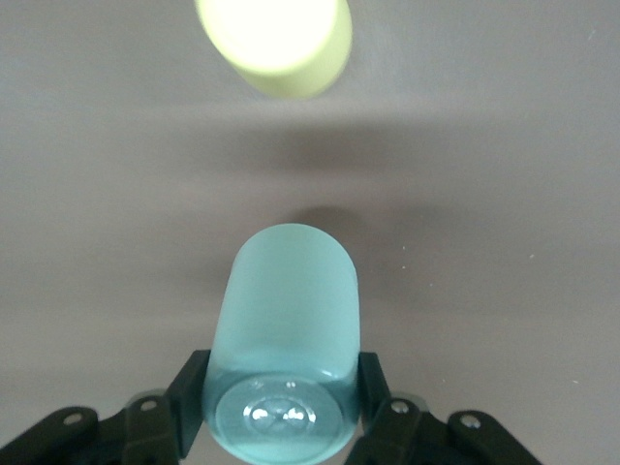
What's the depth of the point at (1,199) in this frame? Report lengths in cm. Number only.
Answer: 26.9
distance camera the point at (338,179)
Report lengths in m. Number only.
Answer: 0.252
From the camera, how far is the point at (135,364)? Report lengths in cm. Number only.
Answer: 31.2
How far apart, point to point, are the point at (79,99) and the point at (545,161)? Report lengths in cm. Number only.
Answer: 30.6
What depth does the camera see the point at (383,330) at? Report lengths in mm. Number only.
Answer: 288
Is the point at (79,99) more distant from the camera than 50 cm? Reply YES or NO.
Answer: NO
